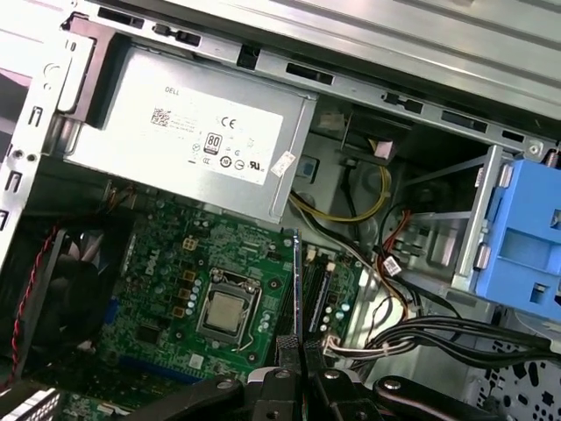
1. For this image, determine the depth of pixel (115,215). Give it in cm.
28.5cm
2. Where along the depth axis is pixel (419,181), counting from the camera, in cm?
31.5cm
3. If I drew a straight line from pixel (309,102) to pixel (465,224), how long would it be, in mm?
131mm
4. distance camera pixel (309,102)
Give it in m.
0.204m
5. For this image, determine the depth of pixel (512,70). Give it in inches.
7.6in
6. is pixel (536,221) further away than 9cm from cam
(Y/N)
Y
